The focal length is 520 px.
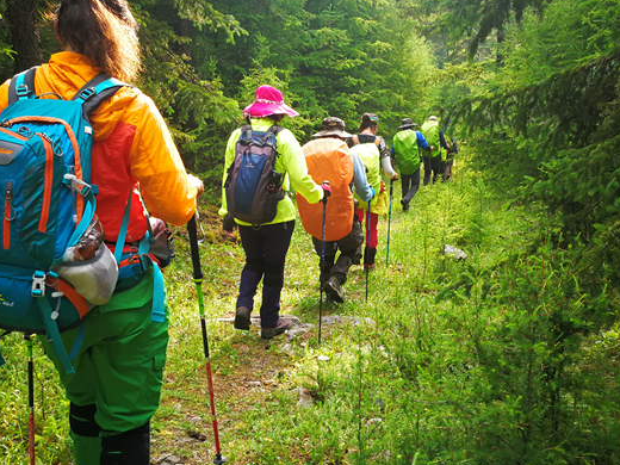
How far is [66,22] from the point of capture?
238 cm

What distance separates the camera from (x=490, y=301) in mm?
2871

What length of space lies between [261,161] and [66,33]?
2.80 metres

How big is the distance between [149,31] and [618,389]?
8.24 meters

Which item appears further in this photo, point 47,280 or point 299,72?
point 299,72

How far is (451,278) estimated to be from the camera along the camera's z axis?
550 cm

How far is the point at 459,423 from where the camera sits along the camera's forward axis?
9.73 feet

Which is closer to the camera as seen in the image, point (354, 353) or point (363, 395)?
point (363, 395)

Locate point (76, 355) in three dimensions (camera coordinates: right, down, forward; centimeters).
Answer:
(-103, 55, 234)

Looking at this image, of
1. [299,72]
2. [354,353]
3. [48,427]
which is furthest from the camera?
[299,72]

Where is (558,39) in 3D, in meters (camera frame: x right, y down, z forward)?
(3.69, -2.85, 7.71)

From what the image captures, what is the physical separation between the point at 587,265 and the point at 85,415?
2779 millimetres

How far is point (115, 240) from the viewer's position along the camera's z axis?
2.39 m

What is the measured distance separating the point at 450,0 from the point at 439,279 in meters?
3.75

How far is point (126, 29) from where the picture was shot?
2569 mm

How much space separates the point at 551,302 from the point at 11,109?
2.54 metres

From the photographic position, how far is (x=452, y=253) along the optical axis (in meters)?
8.20

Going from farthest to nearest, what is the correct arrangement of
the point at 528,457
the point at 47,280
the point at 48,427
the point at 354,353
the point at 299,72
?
the point at 299,72 → the point at 354,353 → the point at 48,427 → the point at 528,457 → the point at 47,280

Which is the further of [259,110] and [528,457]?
[259,110]

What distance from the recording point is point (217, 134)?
11753 millimetres

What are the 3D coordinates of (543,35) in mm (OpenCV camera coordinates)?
(3784, -3196, 8438)

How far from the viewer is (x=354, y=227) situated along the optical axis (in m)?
7.00

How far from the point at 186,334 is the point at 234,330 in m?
0.57
